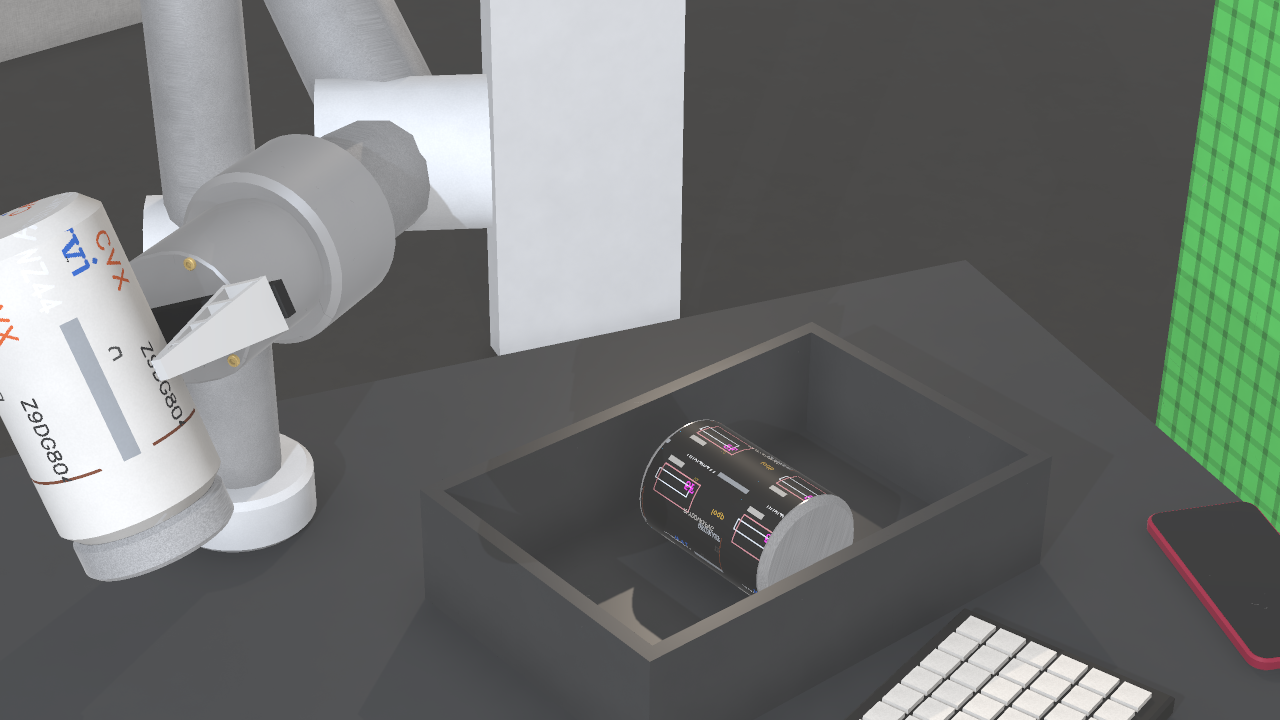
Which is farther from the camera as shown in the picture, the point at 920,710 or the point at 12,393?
the point at 920,710

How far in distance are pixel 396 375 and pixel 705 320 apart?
1.715 m

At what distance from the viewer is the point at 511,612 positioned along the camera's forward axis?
4.132 feet

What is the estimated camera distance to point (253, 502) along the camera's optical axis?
1356mm

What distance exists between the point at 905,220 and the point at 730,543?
8.073 feet

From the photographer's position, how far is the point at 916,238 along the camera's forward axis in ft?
11.987

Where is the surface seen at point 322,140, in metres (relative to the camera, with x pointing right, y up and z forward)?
(-0.128, 0.089, 0.937)

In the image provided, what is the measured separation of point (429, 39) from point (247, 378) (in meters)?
3.062

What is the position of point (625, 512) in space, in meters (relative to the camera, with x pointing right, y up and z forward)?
(-0.009, -0.092, 1.404)

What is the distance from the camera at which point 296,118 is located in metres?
4.025

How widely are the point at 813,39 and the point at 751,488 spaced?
3126 mm

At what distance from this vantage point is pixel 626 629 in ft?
3.893

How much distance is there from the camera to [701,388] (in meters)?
1.403

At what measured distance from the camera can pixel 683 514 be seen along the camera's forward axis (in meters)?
1.323

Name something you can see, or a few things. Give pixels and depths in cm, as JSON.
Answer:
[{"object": "jar", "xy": [99, 396], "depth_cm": 80.4}, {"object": "phone", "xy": [1229, 571], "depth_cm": 134.8}]

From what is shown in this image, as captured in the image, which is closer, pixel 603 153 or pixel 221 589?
pixel 221 589

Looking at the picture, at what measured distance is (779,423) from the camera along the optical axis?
1.466m

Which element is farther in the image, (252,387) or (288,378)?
(288,378)
